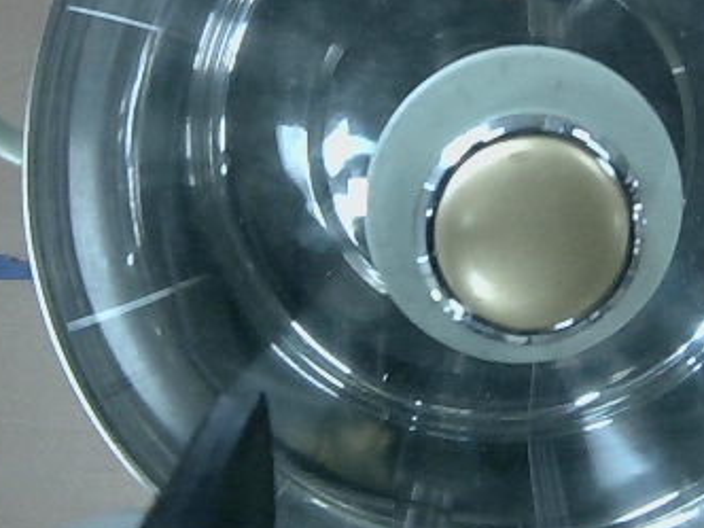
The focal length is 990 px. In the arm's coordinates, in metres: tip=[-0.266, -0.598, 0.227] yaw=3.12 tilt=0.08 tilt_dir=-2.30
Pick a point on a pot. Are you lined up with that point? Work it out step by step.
Pot: at (512, 98)
Going straight down, the gripper lands at: (546, 347)
Gap right in the picture ~ -0.006 m
Gap up in the picture ~ 0.049 m
Picture right, in the arm's axes = (cos(yaw), sin(yaw)) = (cos(3.12), sin(3.12)) = (-1.000, 0.022)
Picture up, in the arm's axes = (-sin(yaw), cos(yaw)) = (-0.022, -1.000)
Move = gap right * picture right + gap up * picture up = -0.006 * (-1.000, 0.022) + 0.049 * (-0.022, -1.000) = (0.005, -0.049) m
Target = tip + move = (-0.266, -0.598) + (0.005, -0.049) = (-0.261, -0.647) m
Length of the move = sqrt(0.005**2 + (-0.049)**2) = 0.049 m
Lined up (within 0.02 m)? 0.049 >= 0.02, so no
